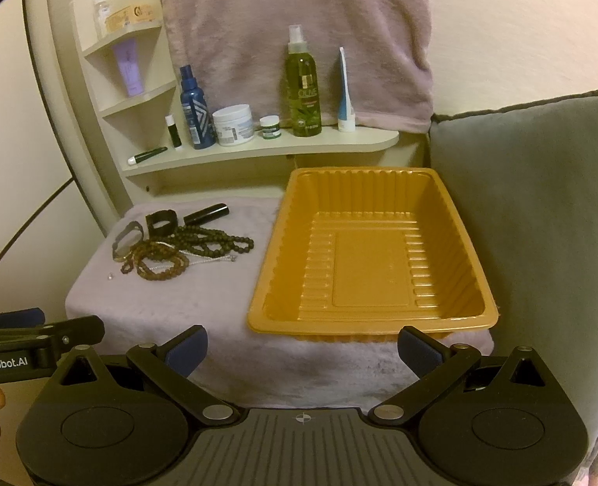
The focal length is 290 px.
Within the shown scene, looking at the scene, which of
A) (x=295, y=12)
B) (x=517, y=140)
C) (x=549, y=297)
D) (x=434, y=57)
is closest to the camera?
(x=549, y=297)

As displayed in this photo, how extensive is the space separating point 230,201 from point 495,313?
1.394 feet

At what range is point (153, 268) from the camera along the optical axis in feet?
1.26

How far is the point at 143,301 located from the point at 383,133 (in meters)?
0.42

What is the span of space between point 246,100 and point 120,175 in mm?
274

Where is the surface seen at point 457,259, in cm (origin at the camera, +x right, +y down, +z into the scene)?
(15.8, 1.5, 26.2)

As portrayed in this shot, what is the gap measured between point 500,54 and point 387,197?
351mm

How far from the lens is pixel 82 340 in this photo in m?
0.13

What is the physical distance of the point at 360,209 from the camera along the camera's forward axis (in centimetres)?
41.6

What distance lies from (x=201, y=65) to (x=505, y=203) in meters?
0.48

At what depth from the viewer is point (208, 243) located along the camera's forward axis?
413 millimetres

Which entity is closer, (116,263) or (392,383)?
(392,383)

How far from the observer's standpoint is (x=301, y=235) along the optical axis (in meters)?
0.36

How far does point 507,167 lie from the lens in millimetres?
243

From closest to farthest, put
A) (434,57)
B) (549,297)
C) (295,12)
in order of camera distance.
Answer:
(549,297), (295,12), (434,57)

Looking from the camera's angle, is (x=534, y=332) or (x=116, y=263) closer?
(x=534, y=332)

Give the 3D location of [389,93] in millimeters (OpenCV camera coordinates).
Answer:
(140, -234, 399)

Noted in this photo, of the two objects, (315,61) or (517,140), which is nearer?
(517,140)

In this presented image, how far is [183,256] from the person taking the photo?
385 millimetres

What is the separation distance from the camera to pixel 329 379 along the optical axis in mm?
291

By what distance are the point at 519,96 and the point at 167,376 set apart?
617 mm

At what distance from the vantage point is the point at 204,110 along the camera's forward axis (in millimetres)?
424

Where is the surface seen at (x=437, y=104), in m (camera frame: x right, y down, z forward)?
(0.238, -0.244, 0.429)
